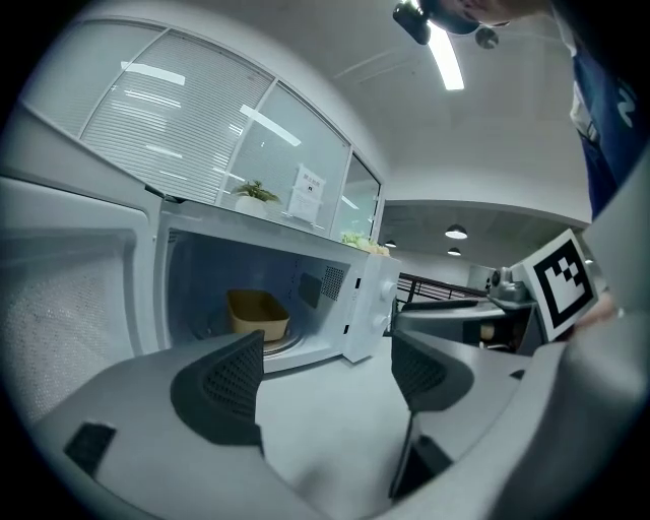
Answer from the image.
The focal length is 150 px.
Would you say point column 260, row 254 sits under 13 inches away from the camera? No
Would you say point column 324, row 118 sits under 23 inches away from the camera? No
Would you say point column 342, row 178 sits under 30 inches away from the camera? No
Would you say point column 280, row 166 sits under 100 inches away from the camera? Yes
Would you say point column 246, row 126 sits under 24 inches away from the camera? No
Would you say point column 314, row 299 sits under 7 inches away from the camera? No
